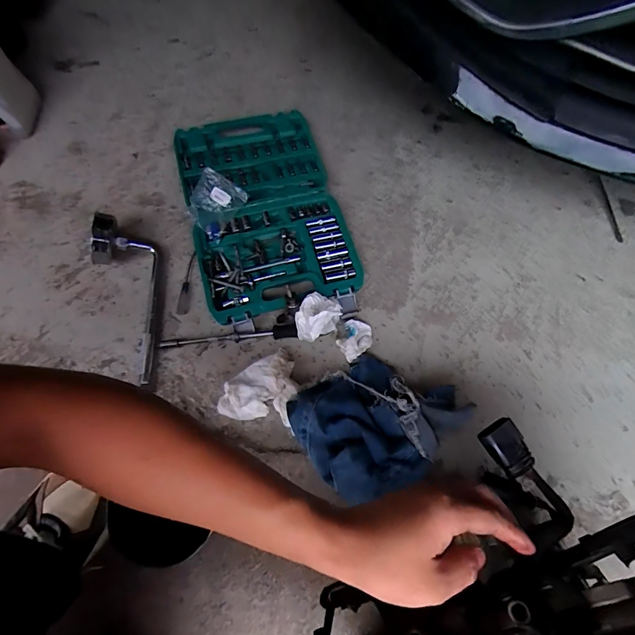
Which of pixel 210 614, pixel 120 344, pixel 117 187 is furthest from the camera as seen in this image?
pixel 117 187

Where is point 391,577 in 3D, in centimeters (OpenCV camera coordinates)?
(4.9, 17.3, 23.3)

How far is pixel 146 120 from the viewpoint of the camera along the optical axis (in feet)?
2.25

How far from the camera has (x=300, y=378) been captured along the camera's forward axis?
0.52 metres

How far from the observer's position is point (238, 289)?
20.91 inches

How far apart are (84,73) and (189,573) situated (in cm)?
88.5

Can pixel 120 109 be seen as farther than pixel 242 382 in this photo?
Yes

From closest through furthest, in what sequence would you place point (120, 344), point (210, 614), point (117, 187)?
point (210, 614), point (120, 344), point (117, 187)

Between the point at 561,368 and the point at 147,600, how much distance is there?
672 millimetres

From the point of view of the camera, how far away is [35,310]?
54.0cm

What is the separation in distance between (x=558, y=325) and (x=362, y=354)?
339 millimetres

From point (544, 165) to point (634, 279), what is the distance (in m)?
0.26

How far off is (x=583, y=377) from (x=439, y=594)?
46.4 centimetres

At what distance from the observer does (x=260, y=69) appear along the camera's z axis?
655 mm

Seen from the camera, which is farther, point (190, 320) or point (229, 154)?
point (229, 154)

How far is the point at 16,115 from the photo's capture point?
599mm

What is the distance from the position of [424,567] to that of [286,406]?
0.28m

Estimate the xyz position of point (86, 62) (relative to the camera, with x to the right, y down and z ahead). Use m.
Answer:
(-0.430, -0.474, 0.652)

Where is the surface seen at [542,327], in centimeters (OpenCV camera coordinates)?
(36.7, 1.7, 57.2)

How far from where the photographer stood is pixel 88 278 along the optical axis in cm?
55.7

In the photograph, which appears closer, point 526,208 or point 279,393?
point 279,393

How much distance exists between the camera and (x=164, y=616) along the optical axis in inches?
17.33

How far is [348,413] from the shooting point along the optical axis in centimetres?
48.4
